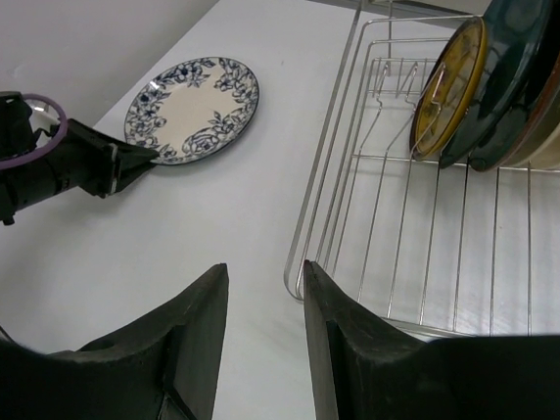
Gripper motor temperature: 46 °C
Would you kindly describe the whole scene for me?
A wire rack holding several plates stands on a pale surface at the right. A white plate with a dark floral border lies flat at the upper left, next to a black mechanical device with a purple ring. Two dark gripper fingers reach in from the bottom edge.

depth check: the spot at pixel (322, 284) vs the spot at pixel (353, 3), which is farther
the spot at pixel (353, 3)

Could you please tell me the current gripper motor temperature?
It is 46 °C.

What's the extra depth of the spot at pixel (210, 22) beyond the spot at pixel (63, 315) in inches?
9.8in

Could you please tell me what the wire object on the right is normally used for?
It is normally used for holding dishes upright while they dry or are stored.

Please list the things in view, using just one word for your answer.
Tableware

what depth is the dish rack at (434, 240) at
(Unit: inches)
16.4in

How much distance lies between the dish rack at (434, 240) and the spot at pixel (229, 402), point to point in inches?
10.7in

